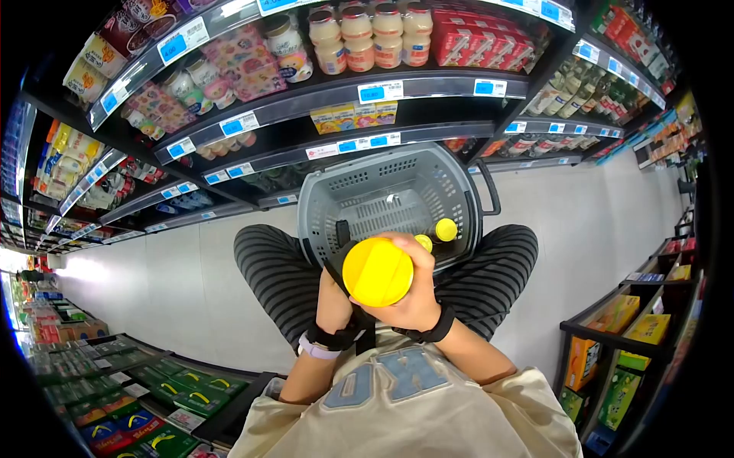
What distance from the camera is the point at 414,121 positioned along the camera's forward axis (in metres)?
0.529

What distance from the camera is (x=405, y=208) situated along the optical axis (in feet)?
3.060

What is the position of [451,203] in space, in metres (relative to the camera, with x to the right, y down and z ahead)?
(0.307, -0.040, 0.705)

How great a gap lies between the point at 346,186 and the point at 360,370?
569mm

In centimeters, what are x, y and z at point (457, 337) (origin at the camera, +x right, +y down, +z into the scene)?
(13.3, 15.7, 25.3)

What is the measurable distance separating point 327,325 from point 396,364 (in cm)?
10.3

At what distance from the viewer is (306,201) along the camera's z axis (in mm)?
638

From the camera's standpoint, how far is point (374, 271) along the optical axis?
8.35 inches

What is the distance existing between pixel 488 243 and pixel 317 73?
21.06 inches

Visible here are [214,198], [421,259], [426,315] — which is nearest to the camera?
[421,259]

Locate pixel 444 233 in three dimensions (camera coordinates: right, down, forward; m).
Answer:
(0.253, 0.049, 0.627)

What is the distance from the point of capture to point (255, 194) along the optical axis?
1006 mm

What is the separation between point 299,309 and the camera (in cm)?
44.5

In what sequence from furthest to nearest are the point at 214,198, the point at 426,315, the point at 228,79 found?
the point at 214,198 > the point at 228,79 > the point at 426,315

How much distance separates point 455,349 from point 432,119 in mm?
506

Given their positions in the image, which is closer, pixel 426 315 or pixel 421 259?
pixel 421 259

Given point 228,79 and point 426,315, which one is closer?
point 426,315

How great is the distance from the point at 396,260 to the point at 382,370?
0.507 feet

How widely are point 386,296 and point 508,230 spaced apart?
17.75 inches

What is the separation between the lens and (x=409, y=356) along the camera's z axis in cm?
26.3

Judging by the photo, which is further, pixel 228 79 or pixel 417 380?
pixel 228 79

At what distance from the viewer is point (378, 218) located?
0.946 metres

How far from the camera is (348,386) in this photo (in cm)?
22.6
